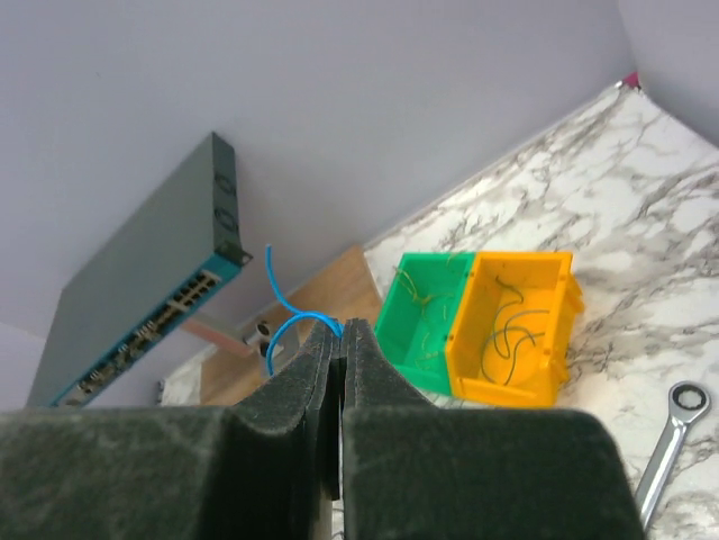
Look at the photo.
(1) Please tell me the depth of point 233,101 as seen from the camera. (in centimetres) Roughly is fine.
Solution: Its depth is about 65 centimetres.
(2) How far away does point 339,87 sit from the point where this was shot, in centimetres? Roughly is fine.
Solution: About 65 centimetres.
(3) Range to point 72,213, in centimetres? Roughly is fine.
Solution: Estimated at 74 centimetres.
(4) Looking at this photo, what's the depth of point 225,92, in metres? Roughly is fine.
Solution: Maybe 0.64 metres.
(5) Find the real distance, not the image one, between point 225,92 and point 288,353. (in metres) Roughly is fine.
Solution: About 0.44 metres, straight-line.
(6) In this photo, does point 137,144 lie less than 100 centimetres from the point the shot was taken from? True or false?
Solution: True
